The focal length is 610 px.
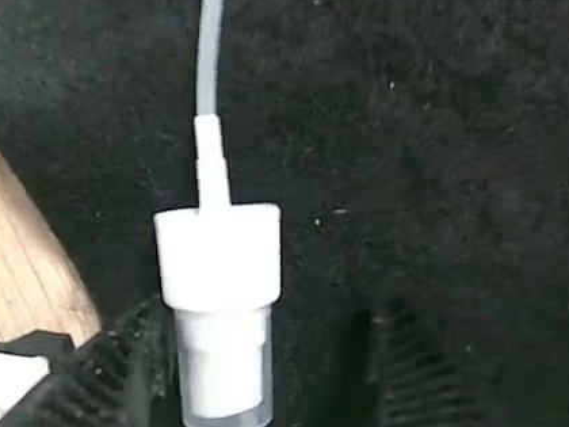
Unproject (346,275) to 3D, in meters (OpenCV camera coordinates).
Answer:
(0.013, 0.013, 0.130)

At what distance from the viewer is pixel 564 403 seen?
130mm

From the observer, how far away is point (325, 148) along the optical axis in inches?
5.08

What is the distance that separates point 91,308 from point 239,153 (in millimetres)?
47

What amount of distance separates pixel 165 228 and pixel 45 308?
0.037m

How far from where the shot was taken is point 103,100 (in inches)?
5.06

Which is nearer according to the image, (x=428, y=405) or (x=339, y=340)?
(x=428, y=405)

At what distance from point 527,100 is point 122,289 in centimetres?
9.2

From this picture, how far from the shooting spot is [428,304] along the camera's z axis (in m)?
0.130

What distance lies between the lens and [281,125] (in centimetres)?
12.9

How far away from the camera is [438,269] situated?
0.130 m

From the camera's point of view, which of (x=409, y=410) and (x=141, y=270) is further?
(x=141, y=270)

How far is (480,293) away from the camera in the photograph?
13.0cm

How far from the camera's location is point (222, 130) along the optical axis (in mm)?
129

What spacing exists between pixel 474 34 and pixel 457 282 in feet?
0.165

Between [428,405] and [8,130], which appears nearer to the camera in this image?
[428,405]

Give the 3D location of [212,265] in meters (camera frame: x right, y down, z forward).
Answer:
(-0.014, 0.010, 0.116)

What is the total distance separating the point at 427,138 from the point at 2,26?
0.092 meters

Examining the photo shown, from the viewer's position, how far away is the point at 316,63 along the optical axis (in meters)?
0.129

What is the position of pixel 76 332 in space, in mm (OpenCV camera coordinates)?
(-46, 27, 133)
